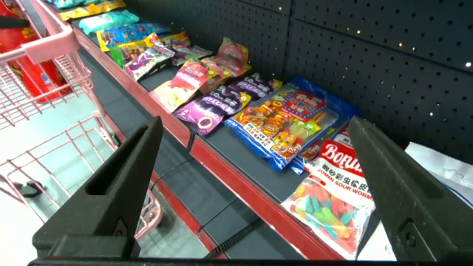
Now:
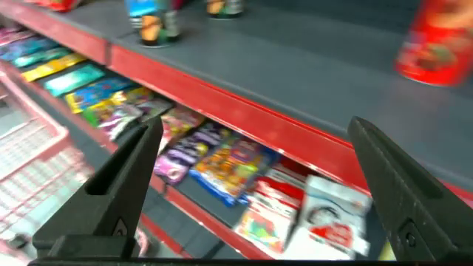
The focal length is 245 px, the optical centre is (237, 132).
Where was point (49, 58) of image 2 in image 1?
[88, 2]
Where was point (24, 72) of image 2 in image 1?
[61, 12]
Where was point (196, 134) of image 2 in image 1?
[238, 84]
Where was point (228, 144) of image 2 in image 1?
[280, 95]
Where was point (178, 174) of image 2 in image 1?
[210, 123]
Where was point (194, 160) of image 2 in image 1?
[233, 111]
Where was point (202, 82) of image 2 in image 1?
out of view
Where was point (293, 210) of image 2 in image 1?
hidden
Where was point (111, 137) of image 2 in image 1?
[135, 76]
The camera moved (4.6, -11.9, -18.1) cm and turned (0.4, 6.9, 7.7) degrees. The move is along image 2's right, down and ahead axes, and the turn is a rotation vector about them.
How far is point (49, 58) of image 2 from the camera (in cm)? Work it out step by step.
In image 1: (88, 2)
Lens distortion: small
With the camera's turn undone = (88, 2) rotated by (-0.4, -6.9, -7.7) degrees = (27, 17)
Parallax in y = 17 − 58 = -41 px
Pixels from centre = 17 − 132 = -115 px
Depth = (focal length × move down − pixels from centre × move ahead) / parallax = (245 × (-11.9) − (-115) × (-18.1)) / (-41) = (-2915.5 − 2081.5) / (-41) = -4997 / (-41) = 121.9 cm
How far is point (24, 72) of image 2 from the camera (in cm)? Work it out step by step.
In image 1: (61, 12)
Lens distortion: small
With the camera's turn undone = (61, 12) rotated by (-0.4, -6.9, -7.7) degrees = (-4, 31)
Parallax in y = 31 − 72 = -41 px
Pixels from centre = 31 − 132 = -101 px
Depth = (focal length × move down − pixels from centre × move ahead) / parallax = (245 × (-11.9) − (-101) × (-18.1)) / (-41) = (-2915.5 − 1828.1) / (-41) = -4743.6 / (-41) = 115.7 cm
